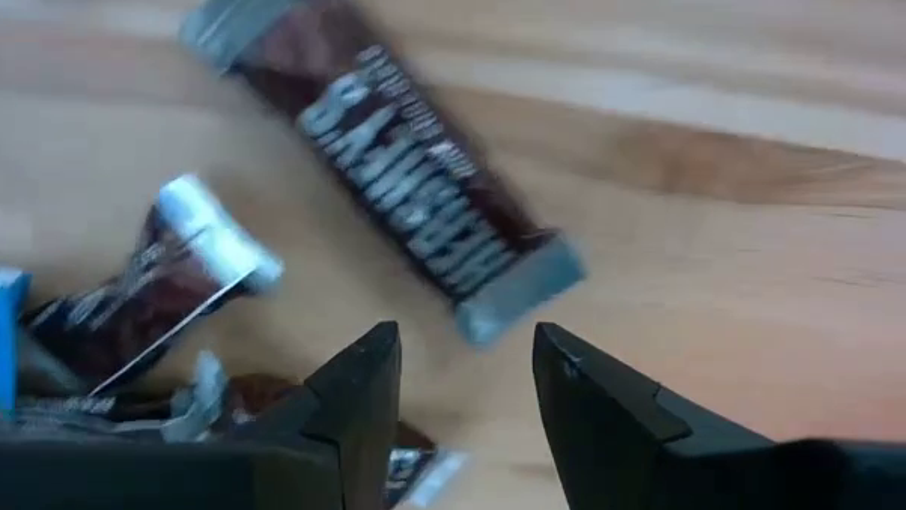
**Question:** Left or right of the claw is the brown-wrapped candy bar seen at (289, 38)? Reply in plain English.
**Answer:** Left, as far as I can tell.

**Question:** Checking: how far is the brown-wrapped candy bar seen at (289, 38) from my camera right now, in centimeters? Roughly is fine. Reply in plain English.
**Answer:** About 10 cm from the camera.

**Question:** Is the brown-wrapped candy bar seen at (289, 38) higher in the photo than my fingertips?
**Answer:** Yes.

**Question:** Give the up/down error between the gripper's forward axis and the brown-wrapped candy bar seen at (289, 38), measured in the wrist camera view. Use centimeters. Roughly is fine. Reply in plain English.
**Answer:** Move 6 cm up.

